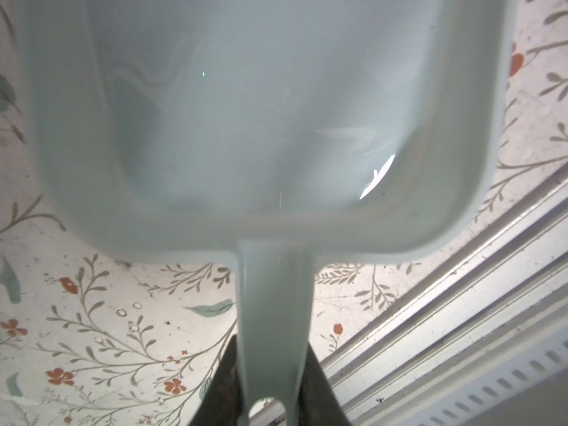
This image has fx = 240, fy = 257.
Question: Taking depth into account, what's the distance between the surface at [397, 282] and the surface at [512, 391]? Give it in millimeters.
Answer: 137 mm

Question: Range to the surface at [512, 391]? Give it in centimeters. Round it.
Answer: 18 cm

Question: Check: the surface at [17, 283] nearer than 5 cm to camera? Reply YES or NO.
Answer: NO

